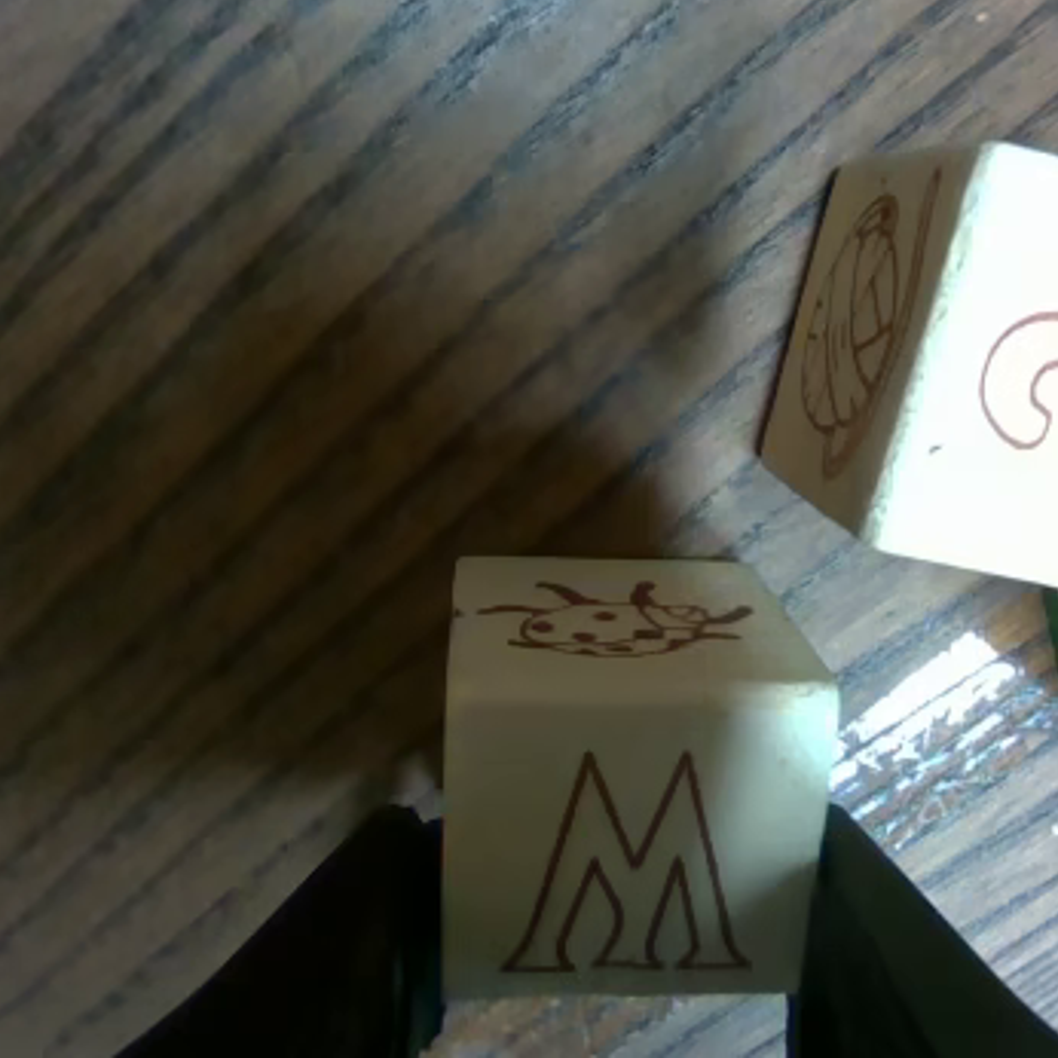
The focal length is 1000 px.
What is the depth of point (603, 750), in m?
0.08
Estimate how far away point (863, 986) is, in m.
0.07
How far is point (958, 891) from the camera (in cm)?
12.1
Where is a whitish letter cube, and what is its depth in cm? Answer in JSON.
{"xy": [637, 680], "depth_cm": 7.8}
